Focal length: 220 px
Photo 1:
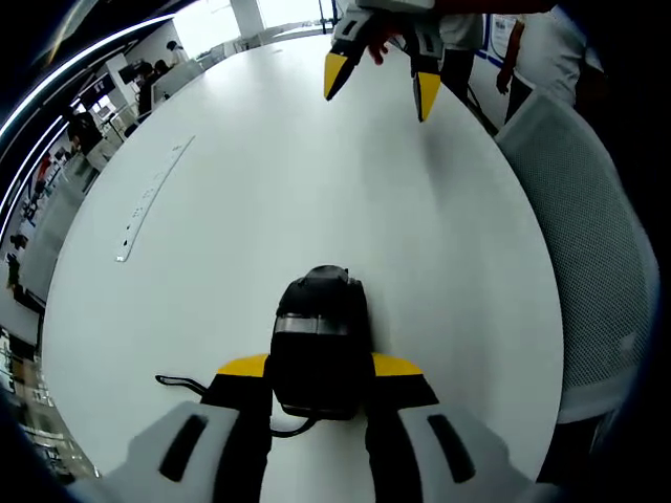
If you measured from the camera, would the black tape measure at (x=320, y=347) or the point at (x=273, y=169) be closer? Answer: The black tape measure at (x=320, y=347)
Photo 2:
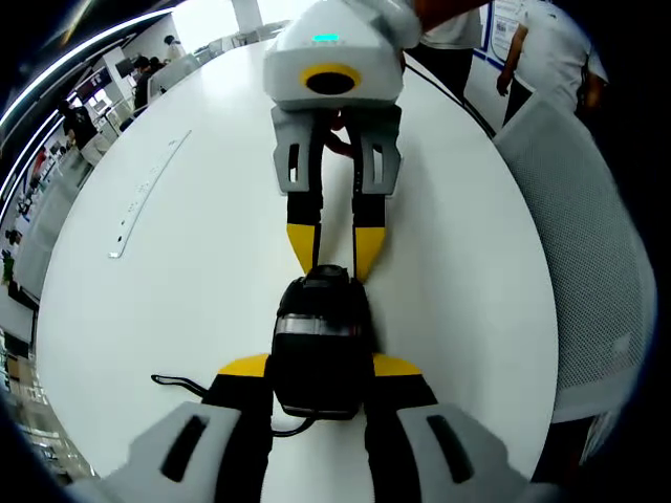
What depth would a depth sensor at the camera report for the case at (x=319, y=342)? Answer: 78 mm
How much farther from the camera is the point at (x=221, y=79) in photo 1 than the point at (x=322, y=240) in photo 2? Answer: 416 mm
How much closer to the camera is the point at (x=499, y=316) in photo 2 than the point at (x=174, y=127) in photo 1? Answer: 273 mm
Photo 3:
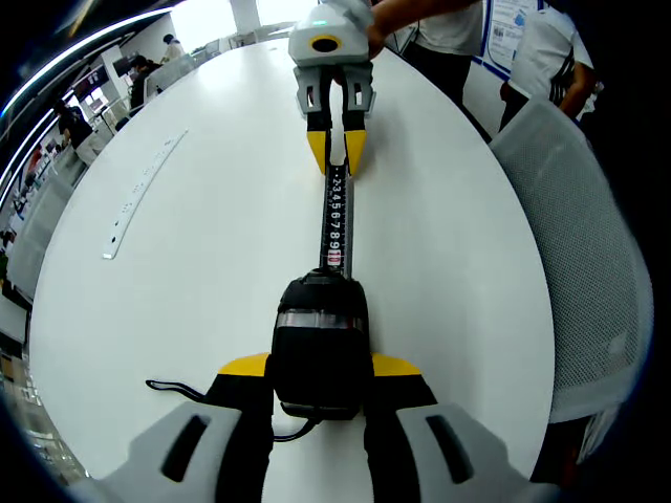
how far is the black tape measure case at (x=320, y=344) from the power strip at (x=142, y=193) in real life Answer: 379 mm
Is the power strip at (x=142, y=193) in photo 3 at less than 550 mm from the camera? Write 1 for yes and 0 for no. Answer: 1
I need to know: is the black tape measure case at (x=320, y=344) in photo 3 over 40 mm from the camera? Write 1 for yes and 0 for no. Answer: 1
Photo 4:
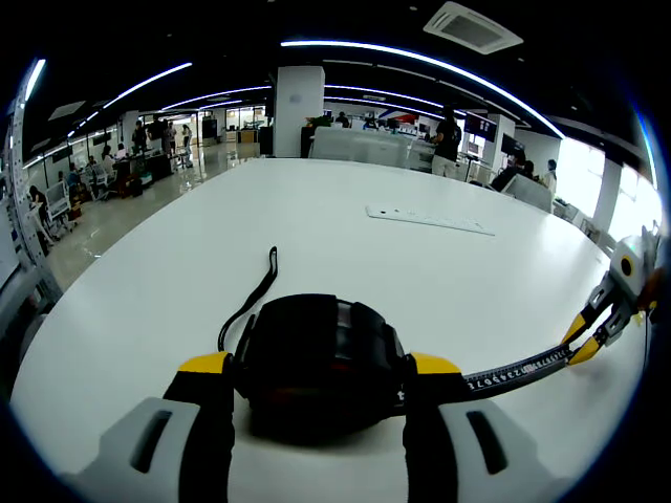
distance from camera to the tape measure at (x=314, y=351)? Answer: 71 mm
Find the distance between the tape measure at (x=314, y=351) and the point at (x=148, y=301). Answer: 216 mm
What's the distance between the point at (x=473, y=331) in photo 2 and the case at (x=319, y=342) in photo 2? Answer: 151 mm
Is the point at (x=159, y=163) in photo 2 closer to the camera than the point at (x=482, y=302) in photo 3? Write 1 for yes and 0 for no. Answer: 0
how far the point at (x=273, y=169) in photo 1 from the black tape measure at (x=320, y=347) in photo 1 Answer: 238 mm
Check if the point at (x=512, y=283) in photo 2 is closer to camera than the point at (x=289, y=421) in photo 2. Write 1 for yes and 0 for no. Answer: 0
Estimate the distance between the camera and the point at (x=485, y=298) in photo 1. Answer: 160 mm
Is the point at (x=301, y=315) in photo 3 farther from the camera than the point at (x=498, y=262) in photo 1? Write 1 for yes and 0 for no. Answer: 0
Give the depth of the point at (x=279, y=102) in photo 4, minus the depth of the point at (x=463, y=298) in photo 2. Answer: 4162 mm
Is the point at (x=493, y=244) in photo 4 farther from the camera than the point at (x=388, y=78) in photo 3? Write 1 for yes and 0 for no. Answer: 0
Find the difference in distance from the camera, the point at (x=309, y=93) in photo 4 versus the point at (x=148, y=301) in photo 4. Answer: 4075 mm
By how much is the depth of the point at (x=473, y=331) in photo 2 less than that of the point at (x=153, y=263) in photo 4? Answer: 76 mm
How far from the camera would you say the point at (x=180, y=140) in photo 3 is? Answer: 321 mm
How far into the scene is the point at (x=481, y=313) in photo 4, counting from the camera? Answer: 196 mm
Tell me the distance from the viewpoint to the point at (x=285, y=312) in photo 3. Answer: 87 mm
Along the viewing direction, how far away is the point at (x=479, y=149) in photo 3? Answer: 269 mm
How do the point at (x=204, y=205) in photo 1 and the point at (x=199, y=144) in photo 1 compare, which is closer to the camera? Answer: The point at (x=204, y=205) in photo 1
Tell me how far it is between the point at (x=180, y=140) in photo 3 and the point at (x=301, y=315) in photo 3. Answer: 439 mm
